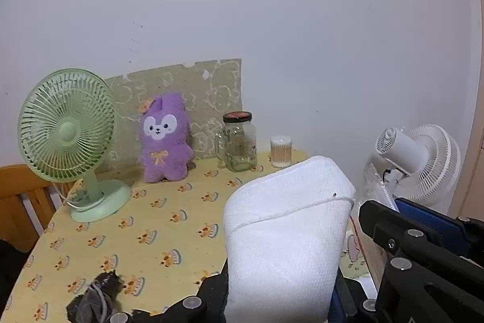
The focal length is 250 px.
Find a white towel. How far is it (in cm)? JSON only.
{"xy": [284, 222], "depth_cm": 9.6}
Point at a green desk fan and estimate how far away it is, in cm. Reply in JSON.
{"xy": [80, 131], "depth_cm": 32.7}
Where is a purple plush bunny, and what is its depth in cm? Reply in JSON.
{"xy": [165, 156], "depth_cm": 55.1}
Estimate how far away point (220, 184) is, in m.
0.566
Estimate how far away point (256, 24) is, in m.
0.552
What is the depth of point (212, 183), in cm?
57.1
